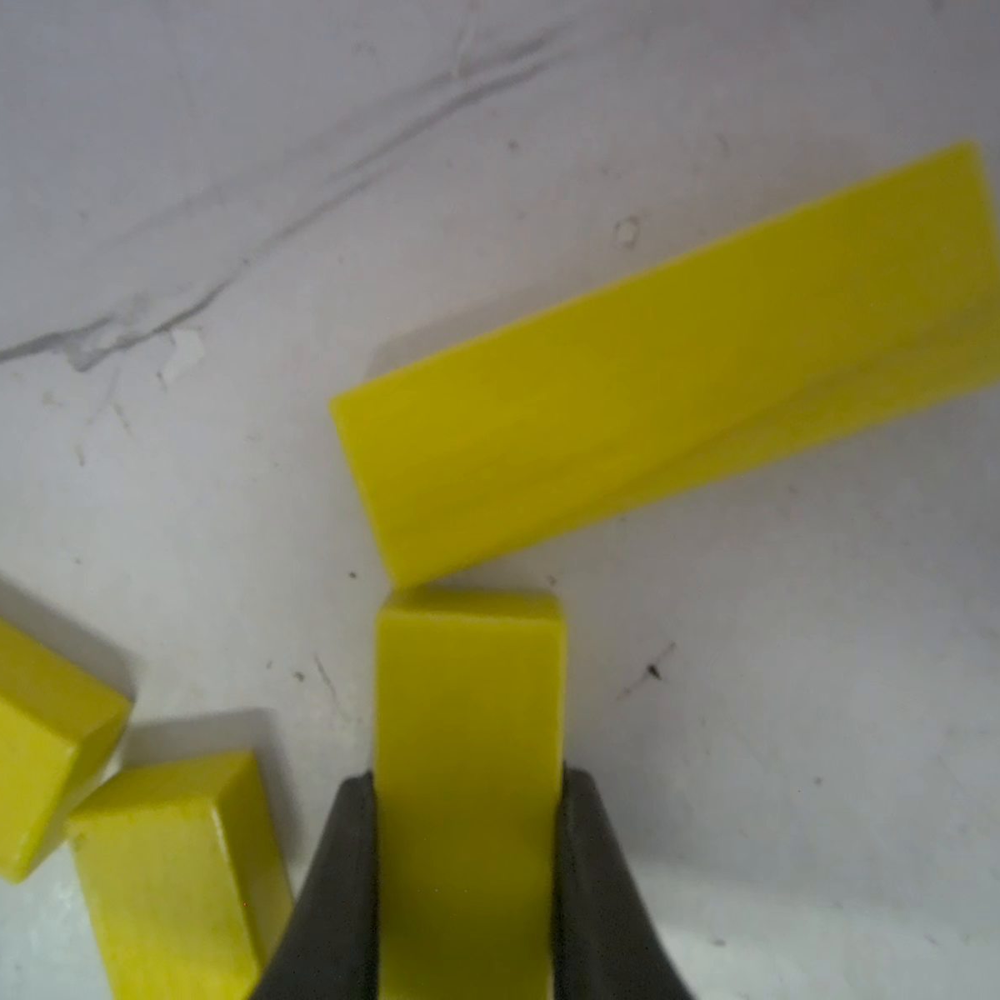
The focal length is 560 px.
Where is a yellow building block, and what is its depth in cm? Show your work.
Position in the image: (467, 651)
Edge pixels: (376, 794), (558, 799)
Size in pixels = √((558 - 376)² + (799 - 794)²) = 182 px
Physical size ≈ 2.6 cm
Depth = focal length × physical size / size in pixels = 560 × 2.6 / 182 = 8.0 cm
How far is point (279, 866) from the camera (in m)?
0.105
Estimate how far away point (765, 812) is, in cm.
9.6
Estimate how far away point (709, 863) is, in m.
0.098
